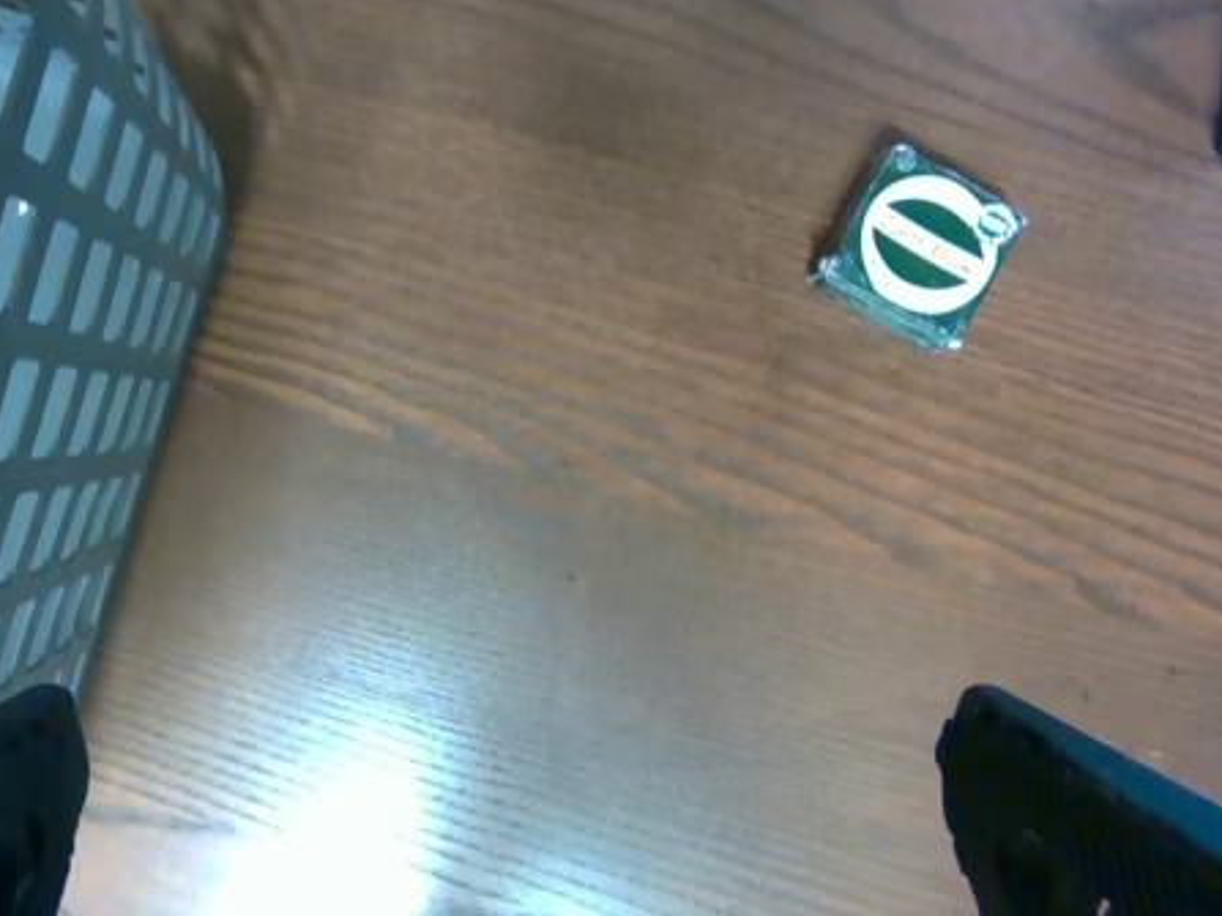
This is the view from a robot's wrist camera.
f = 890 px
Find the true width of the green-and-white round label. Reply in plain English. 2 inches wide.
